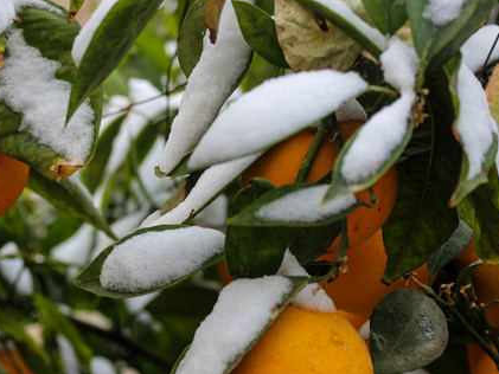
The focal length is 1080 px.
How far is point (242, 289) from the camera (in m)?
0.51
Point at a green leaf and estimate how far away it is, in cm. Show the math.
Pixel: (49, 130)
Endpoints: (36, 8), (38, 172)
Span in the image = √((38 − 36)² + (172 − 8)²) = 164 px
True span ≈ 9.0 cm
Depth = focal length × true span ÷ span in the image = 1080 × 9.0 ÷ 164 = 59.3 cm
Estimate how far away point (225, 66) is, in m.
0.53
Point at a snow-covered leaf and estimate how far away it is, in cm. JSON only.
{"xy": [219, 349], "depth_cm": 48.8}
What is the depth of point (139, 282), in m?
0.52
